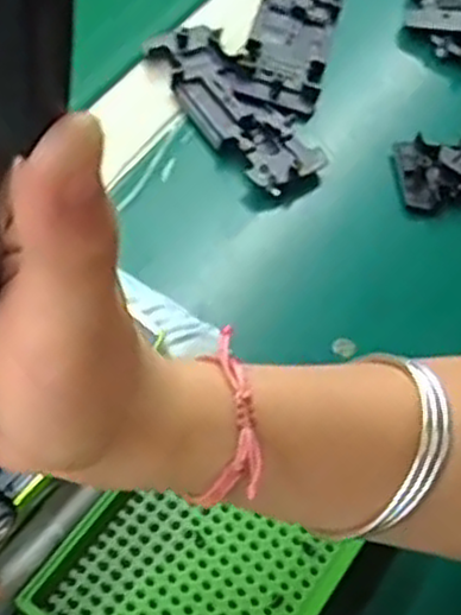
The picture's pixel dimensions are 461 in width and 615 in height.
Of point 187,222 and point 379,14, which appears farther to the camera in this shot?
point 379,14

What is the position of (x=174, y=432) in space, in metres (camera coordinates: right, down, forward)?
(-0.015, 0.033, 0.225)

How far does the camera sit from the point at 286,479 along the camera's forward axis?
0.25m

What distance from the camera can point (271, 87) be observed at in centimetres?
49.7

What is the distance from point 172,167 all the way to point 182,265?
5.9cm

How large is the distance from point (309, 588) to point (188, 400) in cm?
13.6

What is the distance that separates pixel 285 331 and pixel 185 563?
13.0 centimetres

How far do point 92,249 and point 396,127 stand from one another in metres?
0.36

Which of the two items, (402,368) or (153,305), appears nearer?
(402,368)

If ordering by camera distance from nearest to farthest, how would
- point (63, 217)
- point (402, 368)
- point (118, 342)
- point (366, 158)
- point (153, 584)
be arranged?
point (63, 217) → point (118, 342) → point (402, 368) → point (153, 584) → point (366, 158)

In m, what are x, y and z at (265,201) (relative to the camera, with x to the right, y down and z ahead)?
(0.018, -0.055, 0.461)

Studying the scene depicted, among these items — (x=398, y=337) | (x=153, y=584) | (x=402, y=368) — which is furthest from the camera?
(x=398, y=337)

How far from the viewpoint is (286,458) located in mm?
244

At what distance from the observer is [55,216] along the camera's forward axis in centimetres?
15.0

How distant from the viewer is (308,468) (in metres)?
0.25

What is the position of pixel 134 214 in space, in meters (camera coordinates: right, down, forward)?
(-0.049, -0.047, 0.447)

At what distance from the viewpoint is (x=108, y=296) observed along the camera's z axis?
0.571ft

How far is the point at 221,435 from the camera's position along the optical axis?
0.763 ft

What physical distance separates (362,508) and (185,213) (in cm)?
22.2

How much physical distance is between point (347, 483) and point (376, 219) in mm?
231

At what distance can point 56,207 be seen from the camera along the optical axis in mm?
149

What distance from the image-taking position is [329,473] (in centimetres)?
25.1

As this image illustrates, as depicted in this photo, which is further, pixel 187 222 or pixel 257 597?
pixel 187 222
